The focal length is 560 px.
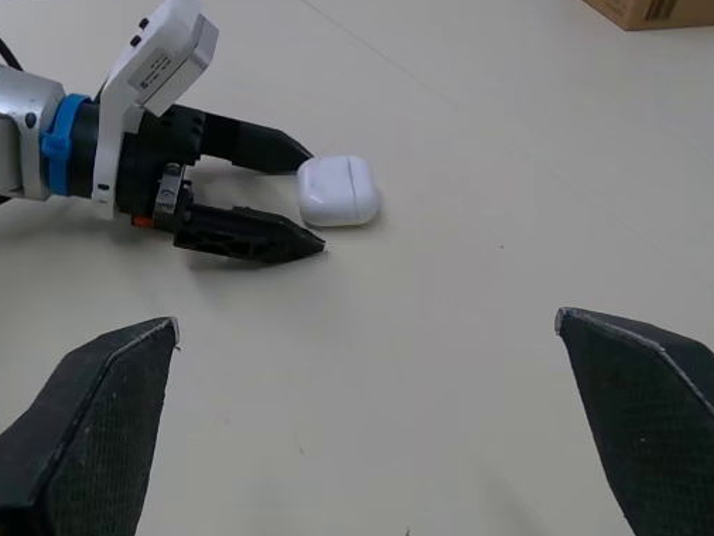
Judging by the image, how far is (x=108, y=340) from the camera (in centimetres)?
8.4

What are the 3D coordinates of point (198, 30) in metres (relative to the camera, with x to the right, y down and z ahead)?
(-0.067, -0.100, 0.231)

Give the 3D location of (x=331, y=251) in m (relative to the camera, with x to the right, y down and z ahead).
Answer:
(-0.014, -0.009, 0.294)

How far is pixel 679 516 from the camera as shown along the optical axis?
0.072 metres

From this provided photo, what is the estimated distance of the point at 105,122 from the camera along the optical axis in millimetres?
243

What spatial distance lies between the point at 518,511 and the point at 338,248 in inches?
6.06

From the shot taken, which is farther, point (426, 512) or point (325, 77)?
point (325, 77)

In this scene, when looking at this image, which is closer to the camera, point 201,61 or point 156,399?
point 156,399

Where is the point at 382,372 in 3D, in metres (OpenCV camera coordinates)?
(0.011, 0.045, 0.238)

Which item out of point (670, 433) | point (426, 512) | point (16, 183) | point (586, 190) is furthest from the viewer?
point (586, 190)

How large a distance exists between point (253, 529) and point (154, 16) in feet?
0.684

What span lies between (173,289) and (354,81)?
9.49 inches

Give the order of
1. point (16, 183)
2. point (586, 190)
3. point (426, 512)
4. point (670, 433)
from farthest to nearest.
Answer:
point (586, 190) → point (16, 183) → point (426, 512) → point (670, 433)

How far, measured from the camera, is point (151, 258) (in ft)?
0.930

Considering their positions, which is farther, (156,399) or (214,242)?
(214,242)

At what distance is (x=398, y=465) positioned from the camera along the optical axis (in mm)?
207

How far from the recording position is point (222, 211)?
0.889 ft

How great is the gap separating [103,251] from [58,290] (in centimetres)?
3.2

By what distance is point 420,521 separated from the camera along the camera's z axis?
7.60 inches

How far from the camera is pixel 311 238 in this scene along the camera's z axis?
28.6 centimetres

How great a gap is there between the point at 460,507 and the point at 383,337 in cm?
8.1

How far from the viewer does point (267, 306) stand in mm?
264

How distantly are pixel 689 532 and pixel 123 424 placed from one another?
75 mm
